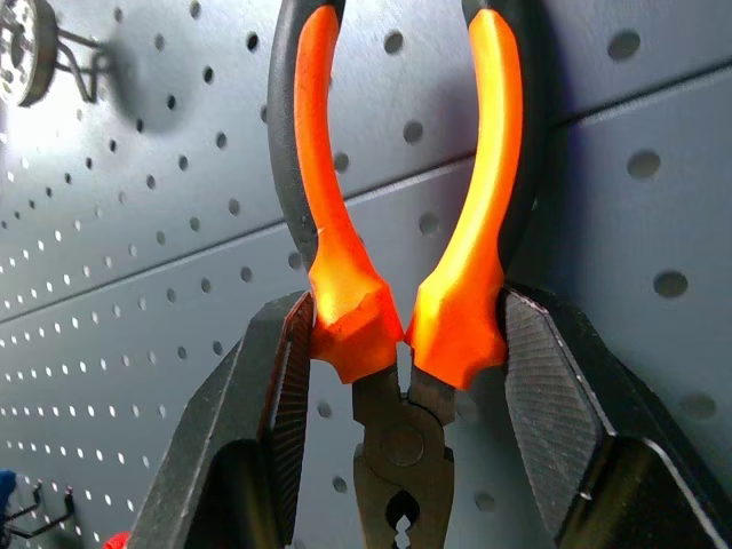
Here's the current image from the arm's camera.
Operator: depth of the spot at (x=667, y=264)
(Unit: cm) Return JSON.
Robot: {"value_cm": 9.4}
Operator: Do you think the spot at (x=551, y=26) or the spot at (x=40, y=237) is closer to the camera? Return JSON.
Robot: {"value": "spot at (x=551, y=26)"}
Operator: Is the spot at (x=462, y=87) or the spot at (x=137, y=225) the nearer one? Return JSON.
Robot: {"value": "spot at (x=462, y=87)"}
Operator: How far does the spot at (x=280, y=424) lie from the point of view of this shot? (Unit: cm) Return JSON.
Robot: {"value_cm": 6.7}
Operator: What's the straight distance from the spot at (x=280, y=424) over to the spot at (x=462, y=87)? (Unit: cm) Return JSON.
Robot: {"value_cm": 8.9}
